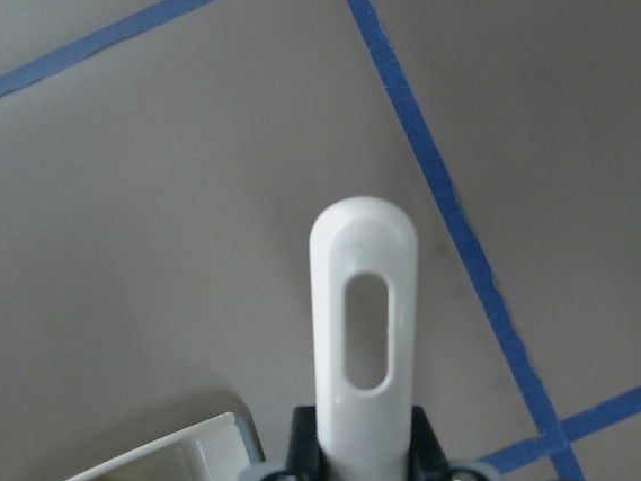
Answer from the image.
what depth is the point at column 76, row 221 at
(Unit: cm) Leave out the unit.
23.4
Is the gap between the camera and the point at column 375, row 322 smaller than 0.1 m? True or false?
false
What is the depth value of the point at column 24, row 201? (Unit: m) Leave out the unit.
0.236
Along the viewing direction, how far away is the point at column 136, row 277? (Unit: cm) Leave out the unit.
23.2
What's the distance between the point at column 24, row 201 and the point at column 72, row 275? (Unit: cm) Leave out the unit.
4.1
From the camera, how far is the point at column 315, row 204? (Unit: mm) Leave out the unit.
230
